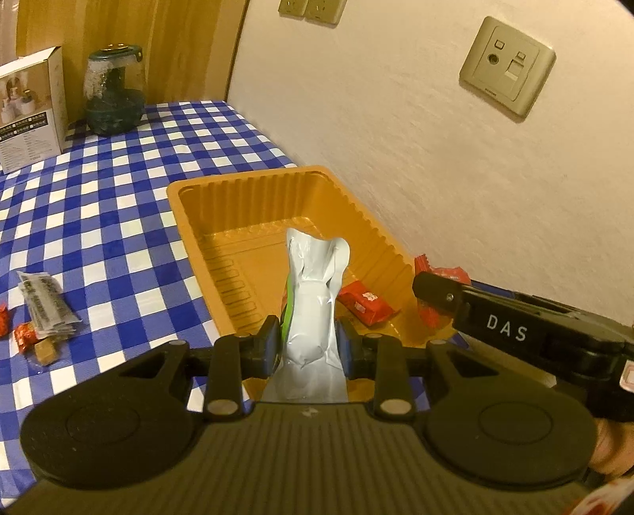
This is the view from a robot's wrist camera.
How much further away from here is the spot at pixel column 198, row 153 than the spot at pixel column 170, row 382?
About 40 cm.

Please tell me the depth of the spot at pixel column 139, row 281 as seen from the camera.
Looks like 27 cm.

From where this photo was taken, how far away is the spot at pixel column 113, row 243?
29 cm from the camera.

Looking at this photo, what's the depth of the spot at pixel column 130, row 181?
That's 37 cm.

Measure the straight-line distance from the spot at pixel column 170, row 382 to the spot at pixel column 139, row 281.
25 cm

